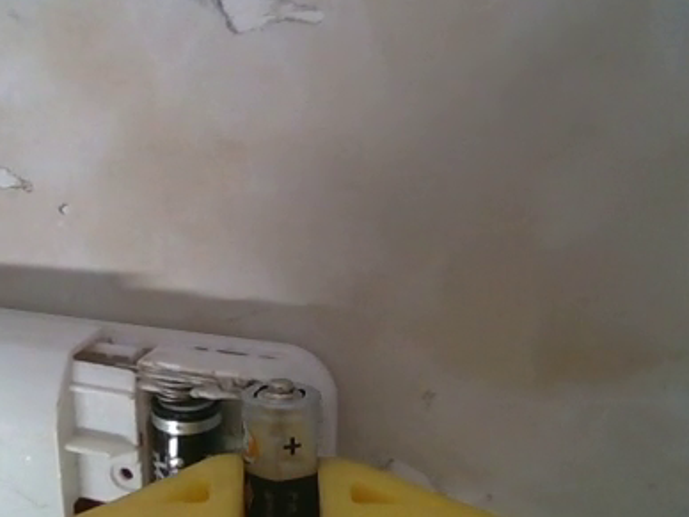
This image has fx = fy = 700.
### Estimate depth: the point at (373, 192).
97 mm

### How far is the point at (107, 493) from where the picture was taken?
100 mm

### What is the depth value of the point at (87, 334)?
103 mm

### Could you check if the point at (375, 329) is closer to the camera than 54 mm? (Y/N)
N

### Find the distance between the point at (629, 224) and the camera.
91 mm

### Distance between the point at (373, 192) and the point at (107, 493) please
58 mm

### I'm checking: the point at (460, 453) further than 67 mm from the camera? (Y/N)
Y

